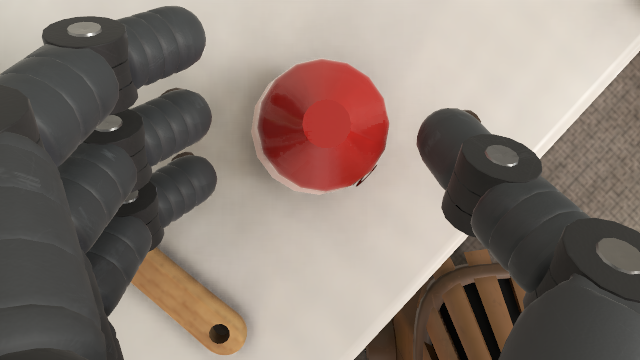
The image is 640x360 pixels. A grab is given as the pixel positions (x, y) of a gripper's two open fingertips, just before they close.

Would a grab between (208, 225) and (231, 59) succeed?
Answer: No

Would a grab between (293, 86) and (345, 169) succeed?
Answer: No

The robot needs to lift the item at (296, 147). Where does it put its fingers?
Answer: [[271, 45], [366, 207]]

